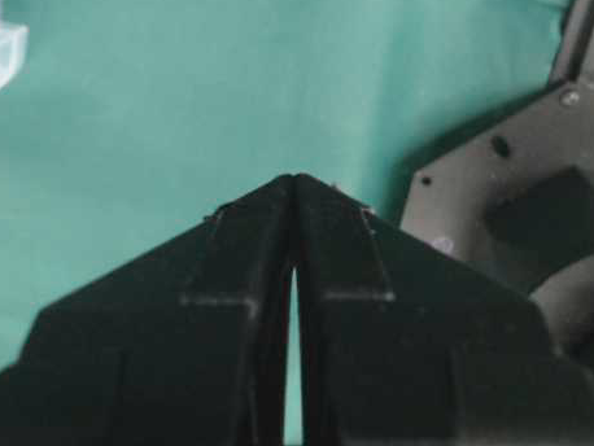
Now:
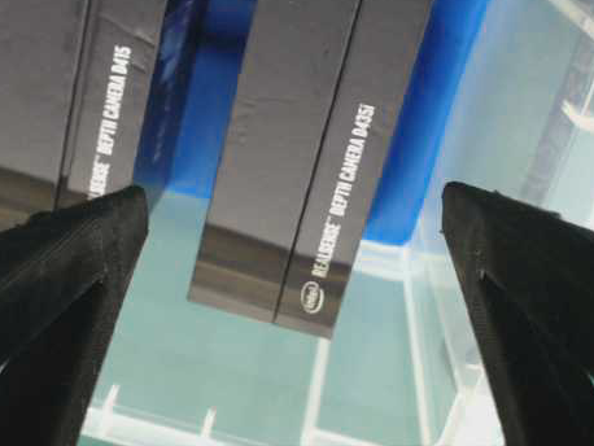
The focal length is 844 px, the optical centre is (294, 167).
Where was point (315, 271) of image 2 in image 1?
out of view
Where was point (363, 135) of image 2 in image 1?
out of view
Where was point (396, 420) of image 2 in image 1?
out of view
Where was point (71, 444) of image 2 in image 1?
on the gripper
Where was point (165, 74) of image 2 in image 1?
out of view
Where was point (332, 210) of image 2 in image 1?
out of view
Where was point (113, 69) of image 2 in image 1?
out of view
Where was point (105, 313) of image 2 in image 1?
on the gripper
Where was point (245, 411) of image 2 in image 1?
out of view
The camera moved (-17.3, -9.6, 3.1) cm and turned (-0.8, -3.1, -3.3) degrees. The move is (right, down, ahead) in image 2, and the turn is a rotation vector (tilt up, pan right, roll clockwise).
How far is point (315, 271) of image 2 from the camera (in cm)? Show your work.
In image 1: out of view, so can't triangulate
Depth ≈ 28.1 cm
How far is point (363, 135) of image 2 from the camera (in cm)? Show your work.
In image 1: out of view, so can't triangulate
Depth ≈ 26.3 cm
